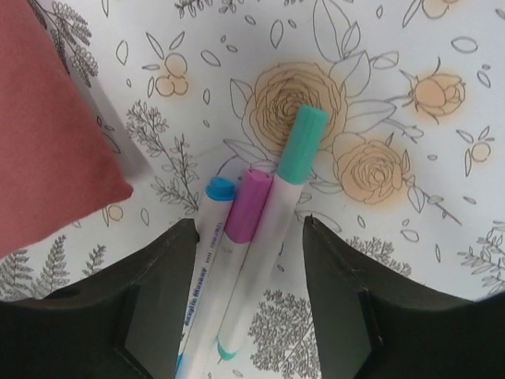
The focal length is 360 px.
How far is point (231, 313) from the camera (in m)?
0.169
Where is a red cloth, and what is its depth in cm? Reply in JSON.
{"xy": [37, 167], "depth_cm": 13.9}
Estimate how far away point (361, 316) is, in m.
0.070
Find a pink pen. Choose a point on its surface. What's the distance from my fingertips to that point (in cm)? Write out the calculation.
Where the fingertips would meet: at (249, 225), depth ≈ 14.9 cm
Pink pen: at (253, 192), depth ≈ 15.0 cm
Ahead = object depth − fingertip depth = 15.0 − 14.9 = 0.1 cm
Right of the fingertips ≈ 0.2 cm
Down from the fingertips ≈ -1.3 cm
Distance = √(ahead² + right² + down²) = √(0.1² + 0.2² + (-1.3)²) = 1.3 cm
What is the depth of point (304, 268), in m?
0.166
